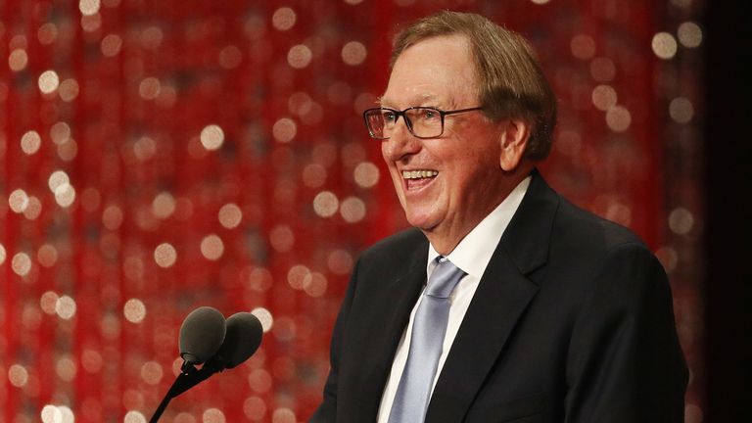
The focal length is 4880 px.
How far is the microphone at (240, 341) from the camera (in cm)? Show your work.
Edges: (250, 313), (229, 369)
Real span parallel to the image plane ≈ 6.1 cm
Span in the image = sqrt((250 - 229)^2 + (369 - 313)^2) = 60 px
Depth = focal length * real span / span in the image = 4880 * 6.1 / 60 = 496.1 cm
